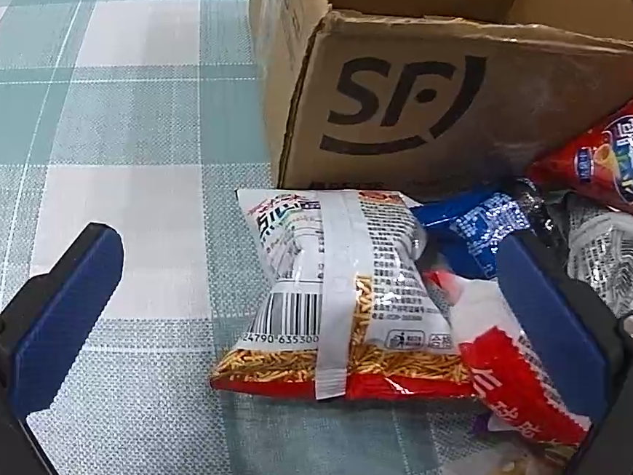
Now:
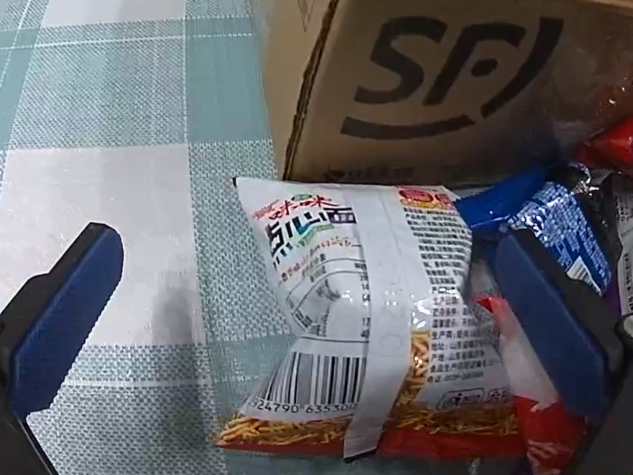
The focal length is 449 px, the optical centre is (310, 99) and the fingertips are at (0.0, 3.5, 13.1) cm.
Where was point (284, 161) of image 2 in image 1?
[277, 174]
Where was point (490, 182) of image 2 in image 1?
[449, 194]
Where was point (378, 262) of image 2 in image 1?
[334, 232]
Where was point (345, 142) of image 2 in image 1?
[325, 157]
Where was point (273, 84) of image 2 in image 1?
[271, 117]
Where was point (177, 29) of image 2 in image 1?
[193, 73]
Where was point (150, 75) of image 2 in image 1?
[170, 109]
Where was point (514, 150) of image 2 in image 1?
[469, 168]
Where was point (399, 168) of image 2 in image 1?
[370, 182]
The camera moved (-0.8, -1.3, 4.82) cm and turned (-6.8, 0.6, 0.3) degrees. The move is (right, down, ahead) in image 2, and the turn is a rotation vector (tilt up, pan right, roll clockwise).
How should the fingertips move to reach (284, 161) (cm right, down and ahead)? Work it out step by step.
Match in image 1: (277, 174)
Lens distortion: small
Without the rotation = (277, 174) rotated by (6.8, -0.6, -0.3) degrees = (273, 120)
Shift in y = 120 - 161 = -41 px
Pixels from centre = 120 - 99 = 21 px
Depth = (focal length × move down - pixels from centre × move ahead) / shift = (449 × (-1.3) - 21 × 4.82) / (-41) = (-583.7 - 101.22) / (-41) = -684.92 / (-41) = 16.7 cm
Right of the camera = (x - centre x) × depth / focal length = (284 - 310) × 16.7 / 449 = -1.0 cm
Down from the camera = (y - centre y) × depth / focal length = (161 - 99) × 16.7 / 449 = 2.3 cm
Offset = (right, down, depth) - fingertips = (-1.0, 2.3, 16.7) - (0.0, 3.5, 13.1) = (-1.0, -1.2, 3.6) cm
Between the fingers? no
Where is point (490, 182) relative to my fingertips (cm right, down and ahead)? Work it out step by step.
Match in image 1: (449, 194)
Lens distortion: too large to triangulate
Estimated depth ≈ 20.0 cm
Right of the camera ≈ 8.6 cm
Down from the camera ≈ 4.0 cm
Offset = (right, down, depth) - fingertips = (8.6, 4.0, 20.0) - (0.0, 3.5, 13.1) = (8.6, 0.5, 6.9) cm
Between the fingers? no
